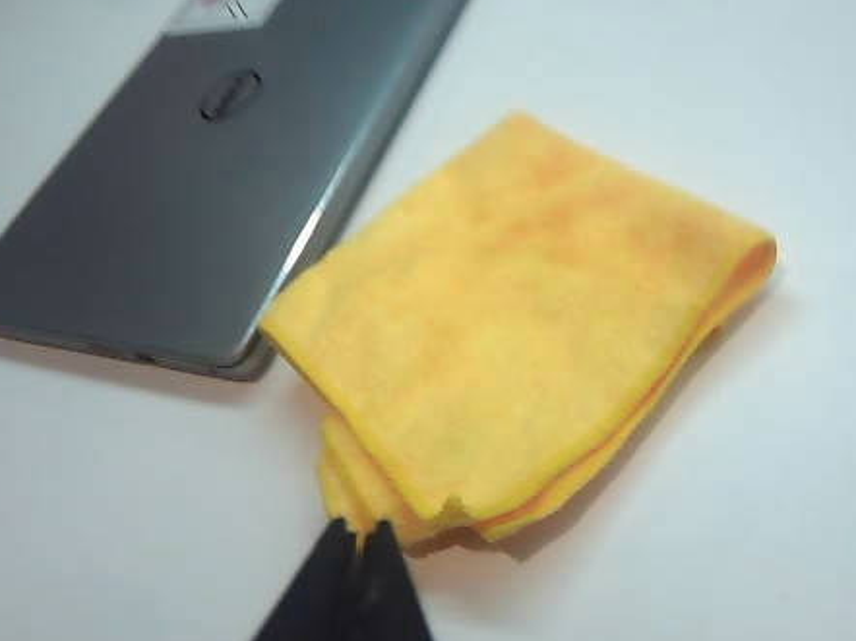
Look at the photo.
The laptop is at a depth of 47 cm.
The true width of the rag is 17 cm.
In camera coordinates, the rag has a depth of 32 cm.
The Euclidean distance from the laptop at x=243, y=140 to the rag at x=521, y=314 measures 22 cm.
